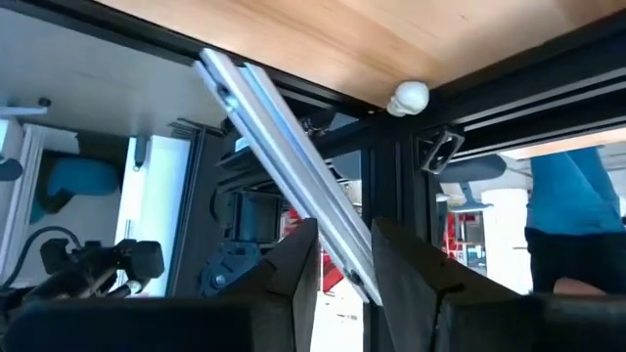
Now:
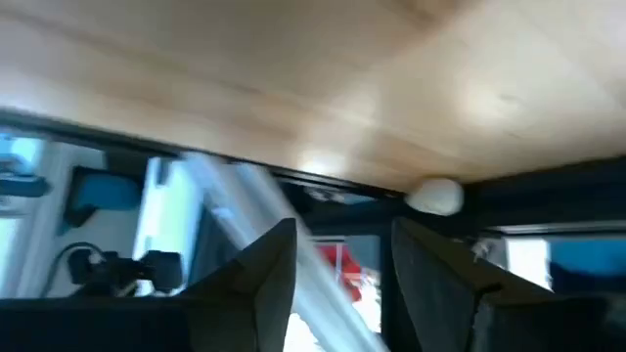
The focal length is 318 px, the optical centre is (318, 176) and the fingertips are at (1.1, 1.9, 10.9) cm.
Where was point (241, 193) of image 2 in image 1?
[252, 97]
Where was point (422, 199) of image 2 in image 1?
[398, 102]
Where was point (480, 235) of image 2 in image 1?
[445, 129]
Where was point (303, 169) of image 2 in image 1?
[301, 75]
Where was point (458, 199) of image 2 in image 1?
[426, 98]
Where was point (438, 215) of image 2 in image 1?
[411, 115]
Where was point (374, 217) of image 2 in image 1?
[357, 135]
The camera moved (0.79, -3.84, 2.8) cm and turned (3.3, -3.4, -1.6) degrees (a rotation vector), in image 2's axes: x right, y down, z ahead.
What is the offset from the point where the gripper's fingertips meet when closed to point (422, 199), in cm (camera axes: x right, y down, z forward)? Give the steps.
In image 1: (398, 102)
Lens distortion: small
Without the rotation = (398, 102) rotated by (-3.3, 3.4, 1.6) degrees = (419, 123)
Disparity in y = 123 - 199 = -76 px
Pixels from centre = 123 - 176 = -53 px
Depth = (focal length · move down - pixels from centre · move ahead) / disparity = (318 · (-3.84) - (-53) · 2.8) / (-76) = (-1221.12 - (-148.4)) / (-76) = -1072.72 / (-76) = 14.1 cm
Right of the camera = (x - centre x) · depth / focal length = (422 - 318) · 14.1 / 318 = 4.6 cm
Down from the camera = (y - centre y) · depth / focal length = (199 - 176) · 14.1 / 318 = 1.0 cm
Offset = (right, down, depth) - fingertips = (4.6, 1.0, 14.1) - (1.1, 1.9, 10.9) = (3.5, -0.9, 3.2) cm
If I closed now, would that point be between the fingertips? no
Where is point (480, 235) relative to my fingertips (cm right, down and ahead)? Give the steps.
In image 1: (445, 129)
Lens distortion: small
Without the rotation = (445, 129) rotated by (-3.3, 3.4, 1.6) degrees = (468, 150)
Disparity in y = 150 - 235 = -85 px
Pixels from centre = 150 - 176 = -26 px
Depth = (focal length · move down - pixels from centre · move ahead) / disparity = (318 · (-3.84) - (-26) · 2.8) / (-85) = (-1221.12 - (-72.8)) / (-85) = -1148.32 / (-85) = 13.5 cm
Right of the camera = (x - centre x) · depth / focal length = (480 - 318) · 13.5 / 318 = 6.9 cm
Down from the camera = (y - centre y) · depth / focal length = (235 - 176) · 13.5 / 318 = 2.5 cm
Offset = (right, down, depth) - fingertips = (6.9, 2.5, 13.5) - (1.1, 1.9, 10.9) = (5.8, 0.6, 2.6) cm
If I closed now, would that point be between the fingertips? no
